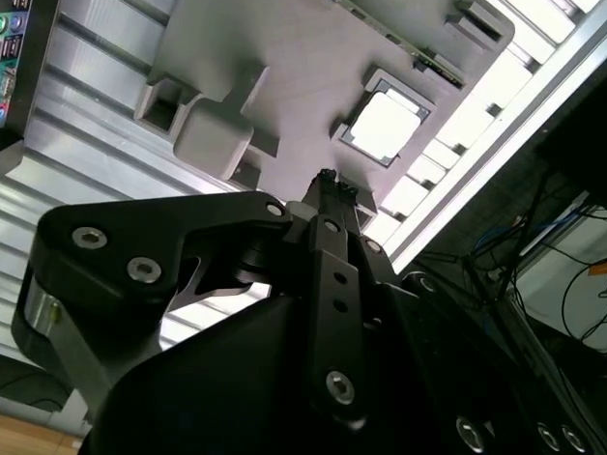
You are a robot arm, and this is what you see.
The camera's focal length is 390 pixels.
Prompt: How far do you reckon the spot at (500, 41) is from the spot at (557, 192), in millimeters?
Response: Around 1230 millimeters.

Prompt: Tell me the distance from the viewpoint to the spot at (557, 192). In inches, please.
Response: Maybe 49.7 inches.

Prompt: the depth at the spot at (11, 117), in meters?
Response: The camera is 0.294 meters from the spot at (11, 117).

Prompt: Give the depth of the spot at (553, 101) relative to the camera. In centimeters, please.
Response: Around 30.4 centimeters.

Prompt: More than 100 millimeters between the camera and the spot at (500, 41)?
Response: yes

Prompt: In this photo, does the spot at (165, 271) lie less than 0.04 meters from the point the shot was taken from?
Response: no

